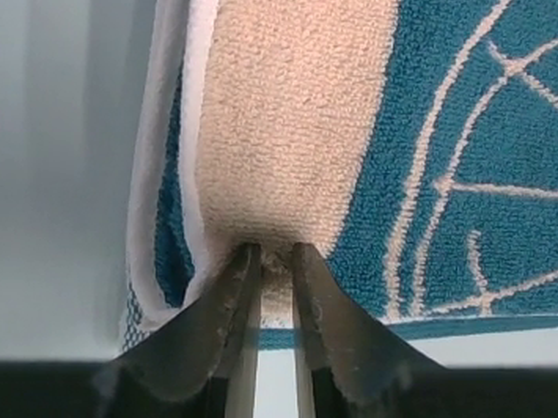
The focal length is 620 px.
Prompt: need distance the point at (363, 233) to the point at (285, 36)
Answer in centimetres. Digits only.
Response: 5.5

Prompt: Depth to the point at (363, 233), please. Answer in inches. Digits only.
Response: 6.3

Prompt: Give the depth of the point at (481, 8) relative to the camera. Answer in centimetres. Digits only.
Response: 15.4

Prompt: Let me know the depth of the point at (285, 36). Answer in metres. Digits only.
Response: 0.131

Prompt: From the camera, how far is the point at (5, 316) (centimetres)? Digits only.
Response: 13.2

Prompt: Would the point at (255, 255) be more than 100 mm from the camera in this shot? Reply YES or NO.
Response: YES

